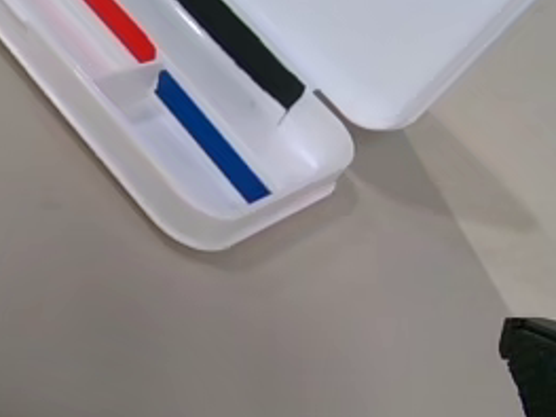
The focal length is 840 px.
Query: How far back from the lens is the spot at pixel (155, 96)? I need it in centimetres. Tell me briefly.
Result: From the lens, the spot at pixel (155, 96) is about 30.4 cm away.
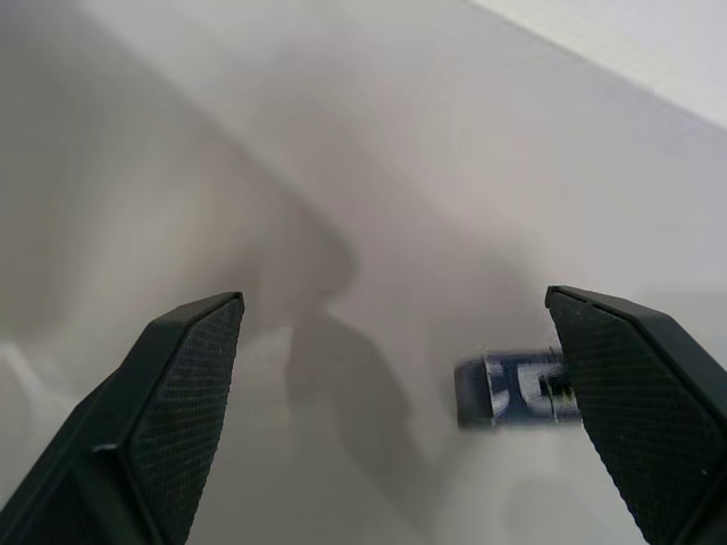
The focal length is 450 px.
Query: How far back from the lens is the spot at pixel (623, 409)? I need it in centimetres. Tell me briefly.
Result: From the lens, the spot at pixel (623, 409) is about 7.4 cm away.
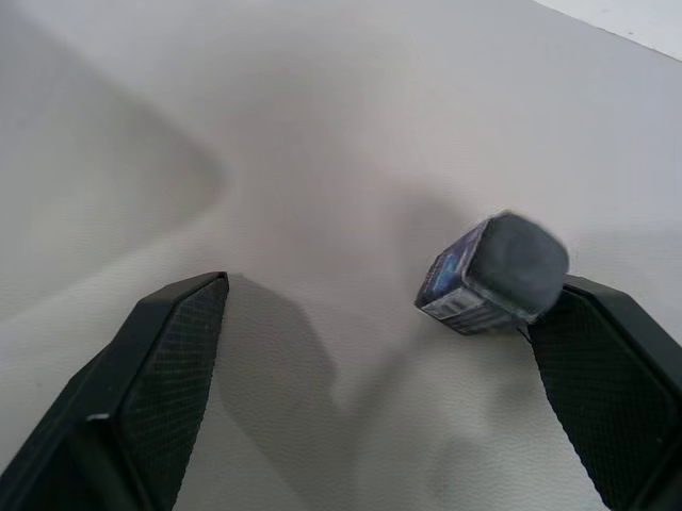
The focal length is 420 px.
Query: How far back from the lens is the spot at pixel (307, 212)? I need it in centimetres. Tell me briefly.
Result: From the lens, the spot at pixel (307, 212) is about 10.8 cm away.
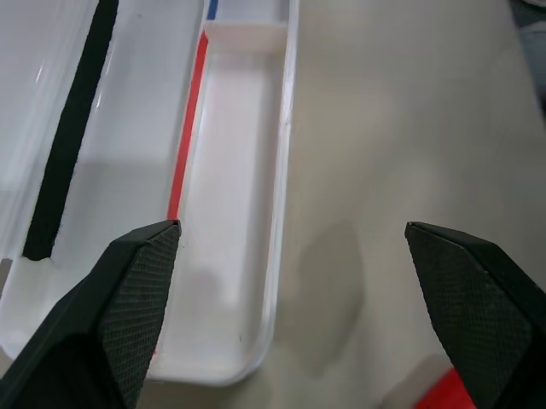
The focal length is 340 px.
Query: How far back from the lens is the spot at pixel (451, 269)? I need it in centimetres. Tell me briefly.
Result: From the lens, the spot at pixel (451, 269) is about 7.6 cm away.
